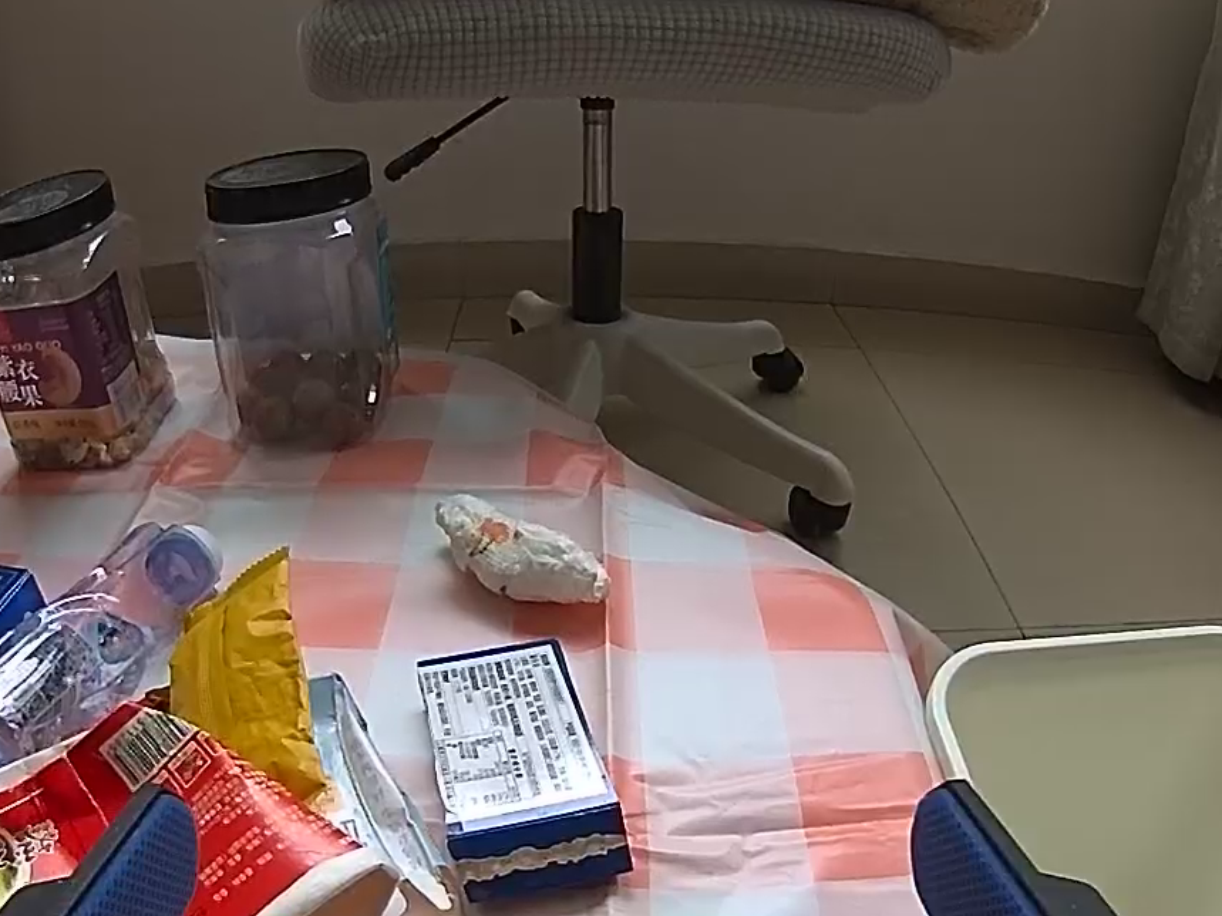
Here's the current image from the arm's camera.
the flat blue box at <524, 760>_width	5.7 cm
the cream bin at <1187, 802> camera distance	38.6 cm
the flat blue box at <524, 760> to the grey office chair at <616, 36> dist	42.0 cm
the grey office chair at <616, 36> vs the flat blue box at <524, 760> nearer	the flat blue box
